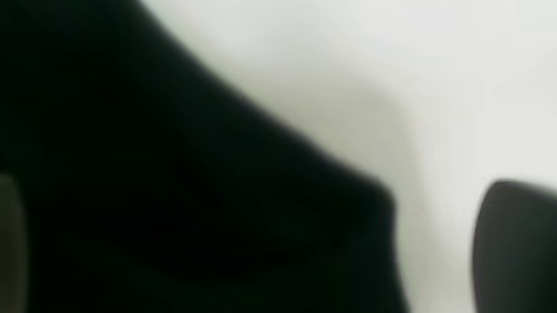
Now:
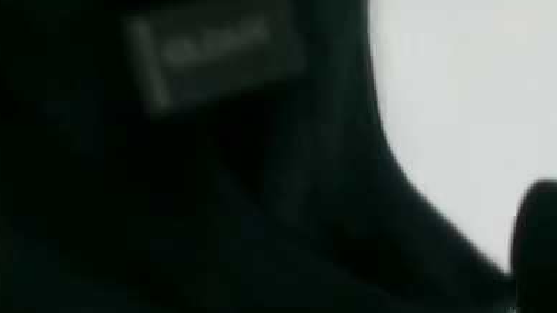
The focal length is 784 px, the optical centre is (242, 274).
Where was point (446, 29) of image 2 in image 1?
out of view
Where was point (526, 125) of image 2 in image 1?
out of view
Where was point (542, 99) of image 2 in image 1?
out of view
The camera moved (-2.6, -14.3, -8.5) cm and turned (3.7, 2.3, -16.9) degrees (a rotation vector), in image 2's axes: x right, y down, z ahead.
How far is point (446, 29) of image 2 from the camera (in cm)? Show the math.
Same point in image 1: out of view, so can't triangulate
Depth by eye ≈ 21.1 cm
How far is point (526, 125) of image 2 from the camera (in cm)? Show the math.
Same point in image 1: out of view, so can't triangulate
Depth by eye ≈ 21.4 cm
